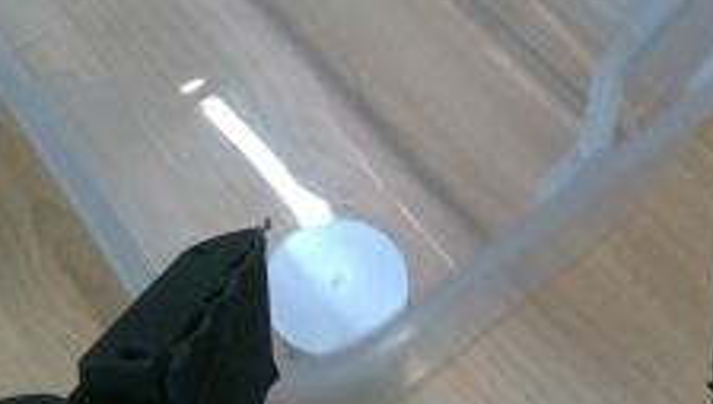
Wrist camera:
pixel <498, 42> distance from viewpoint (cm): 30.0
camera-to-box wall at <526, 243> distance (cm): 15.2
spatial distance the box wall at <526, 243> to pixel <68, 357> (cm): 16.7
